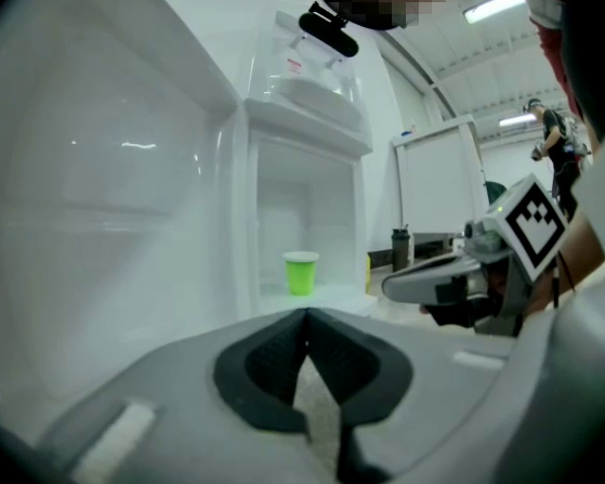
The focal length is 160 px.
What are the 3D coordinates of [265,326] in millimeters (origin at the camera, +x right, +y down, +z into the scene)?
(-20, 48, 86)

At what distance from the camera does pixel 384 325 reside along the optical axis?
0.263 feet

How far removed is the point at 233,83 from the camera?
0.142 metres

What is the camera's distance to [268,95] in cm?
18.5

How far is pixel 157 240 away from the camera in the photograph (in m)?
0.118

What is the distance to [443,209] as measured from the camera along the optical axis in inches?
29.58

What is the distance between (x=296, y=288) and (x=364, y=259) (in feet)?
0.560

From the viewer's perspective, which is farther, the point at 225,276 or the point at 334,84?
the point at 334,84

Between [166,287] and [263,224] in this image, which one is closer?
[166,287]

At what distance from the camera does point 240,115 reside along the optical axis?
0.576ft

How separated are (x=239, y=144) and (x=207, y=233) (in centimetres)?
12.3

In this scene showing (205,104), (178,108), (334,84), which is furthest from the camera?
(334,84)

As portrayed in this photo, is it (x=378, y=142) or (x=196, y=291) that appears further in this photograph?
(x=378, y=142)

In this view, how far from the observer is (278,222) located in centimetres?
42.8

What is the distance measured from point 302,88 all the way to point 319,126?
72 millimetres

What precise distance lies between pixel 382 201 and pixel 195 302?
0.942m

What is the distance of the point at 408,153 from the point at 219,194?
1.158 meters

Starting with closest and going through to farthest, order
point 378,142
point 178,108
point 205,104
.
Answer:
1. point 178,108
2. point 205,104
3. point 378,142

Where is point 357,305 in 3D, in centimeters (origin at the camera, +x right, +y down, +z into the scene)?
(11.3, 13.2, 31.9)

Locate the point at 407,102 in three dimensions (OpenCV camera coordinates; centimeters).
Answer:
(103.7, -132.8, 110.0)

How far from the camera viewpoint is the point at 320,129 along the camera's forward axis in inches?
10.19

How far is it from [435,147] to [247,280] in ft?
3.809

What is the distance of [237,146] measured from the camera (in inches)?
7.13
